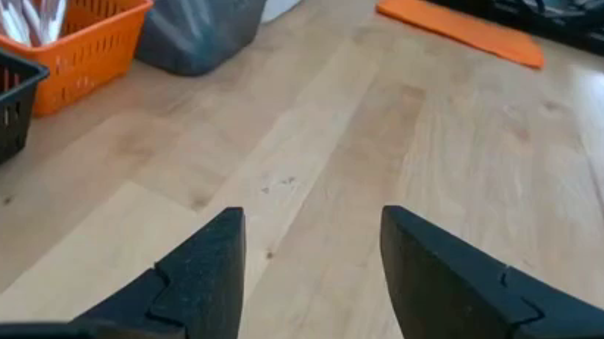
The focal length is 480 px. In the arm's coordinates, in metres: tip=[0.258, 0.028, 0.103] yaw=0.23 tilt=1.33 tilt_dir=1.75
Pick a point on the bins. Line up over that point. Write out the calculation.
Bins: pixel (209, 15)
Where the gripper would land: below the image
Offset right in the image ≈ -0.043 m
Offset up in the image ≈ 0.260 m
Image right, in the arm's axes = (cos(yaw), sin(yaw)) = (cos(0.23), sin(0.23)) = (0.974, 0.228)
Image up, in the arm's axes = (-sin(yaw), cos(yaw)) = (-0.228, 0.974)
Move = offset right × image right + offset up × image up = -0.043 × (0.974, 0.228) + 0.260 × (-0.228, 0.974) = (-0.101, 0.243) m
Goal = tip + move = (0.258, 0.028) + (-0.101, 0.243) = (0.157, 0.271) m
Distance to move = √((-0.101)² + 0.243²) = 0.263 m
Already lined up (within 0.02 m)? 0.263 ≥ 0.02, so no
